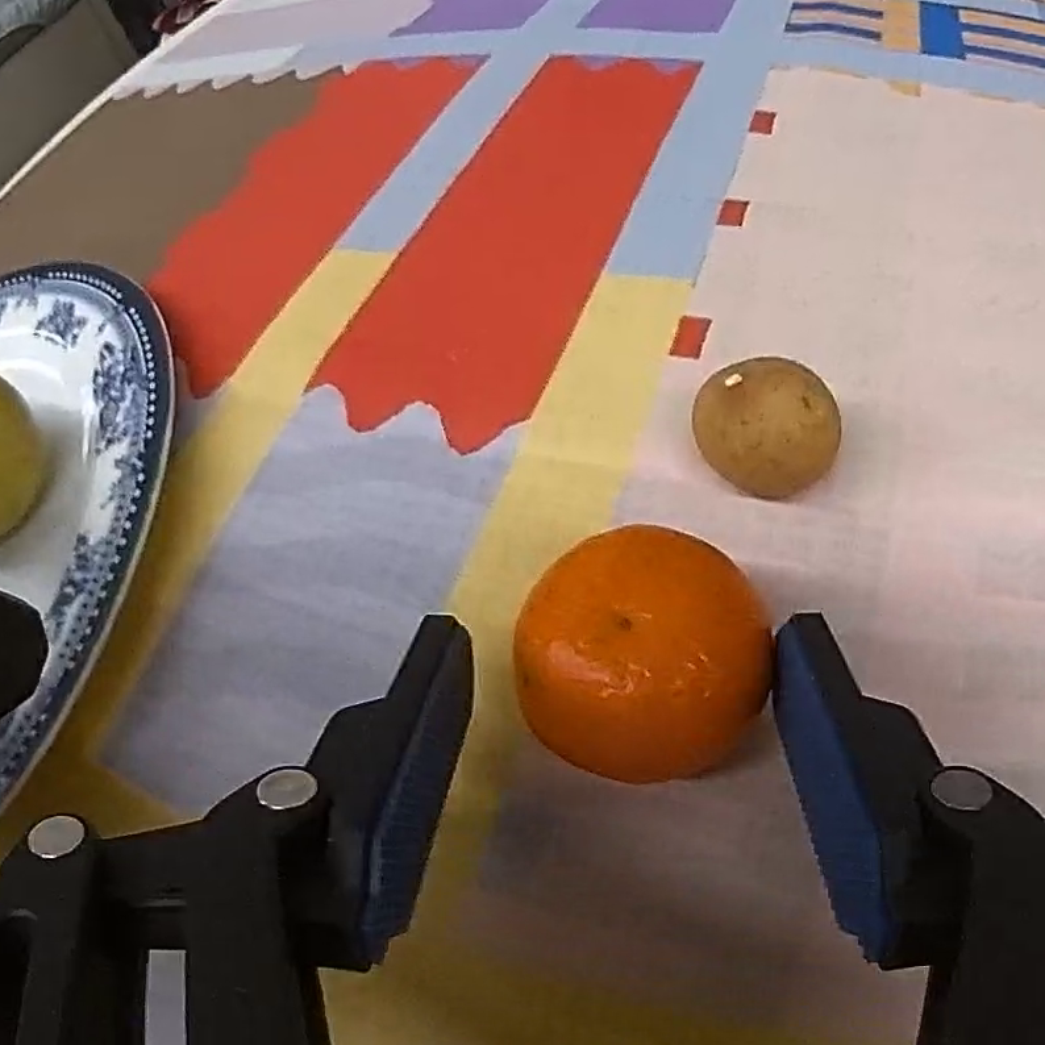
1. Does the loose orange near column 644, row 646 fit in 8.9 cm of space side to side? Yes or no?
yes
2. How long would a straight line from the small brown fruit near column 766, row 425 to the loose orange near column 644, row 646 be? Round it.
roughly 5 cm
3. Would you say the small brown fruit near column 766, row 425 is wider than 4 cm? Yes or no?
no
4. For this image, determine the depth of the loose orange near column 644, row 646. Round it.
roughly 11 cm
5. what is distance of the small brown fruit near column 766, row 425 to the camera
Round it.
roughly 14 cm
